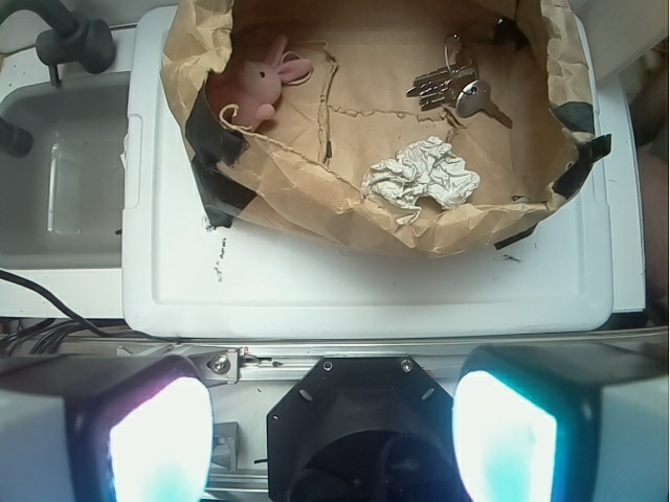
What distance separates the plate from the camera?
I can't see the plate here.
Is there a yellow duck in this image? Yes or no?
No
Quick one: depth of the silver keys?
11.1 in
Please report the distance between the lens and the bunny.
10.3 in
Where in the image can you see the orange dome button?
I don't see an orange dome button.
At which pixel can you see a paper ball, and how far away, in inches?
422,174, 10.3 in
